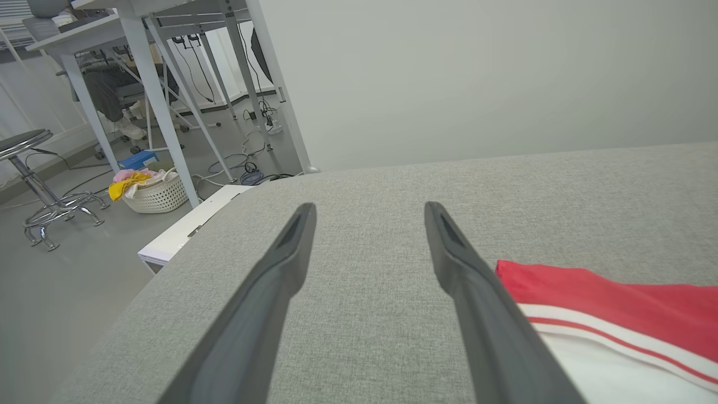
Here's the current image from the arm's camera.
* **the laundry basket at pixel column 155, row 191 to the spot at column 289, row 371 dist:** 126 cm
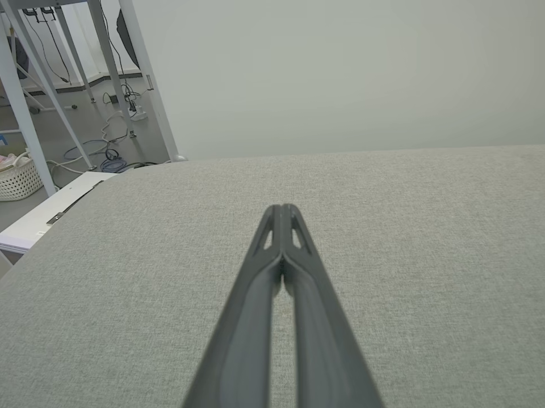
* **the spot at column 29, row 170 to the laundry basket at pixel column 4, row 175 dist:** 9 cm
